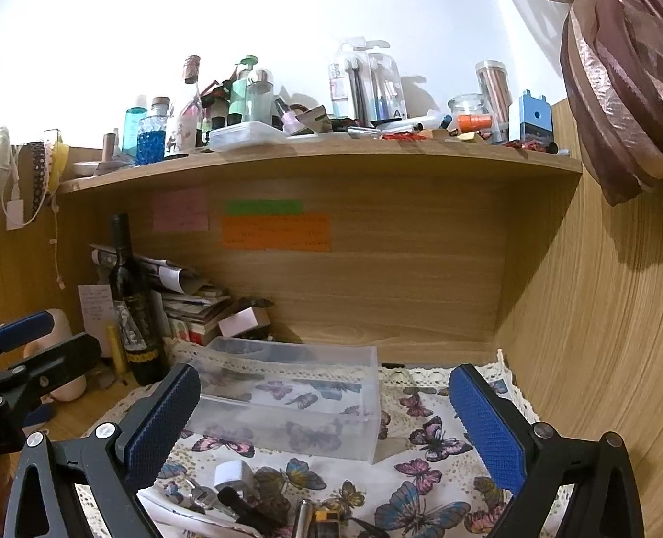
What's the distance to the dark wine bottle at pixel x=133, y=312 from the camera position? I'd estimate 38.5 cm.
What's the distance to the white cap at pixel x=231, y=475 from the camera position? I'd estimate 22.7 cm.
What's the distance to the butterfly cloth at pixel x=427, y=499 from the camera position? I'd estimate 22.6 cm.
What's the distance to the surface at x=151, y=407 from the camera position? I'd estimate 7.1 cm.
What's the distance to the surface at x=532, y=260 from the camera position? I'd estimate 36.2 cm.
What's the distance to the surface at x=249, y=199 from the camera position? I'd estimate 51.7 cm.
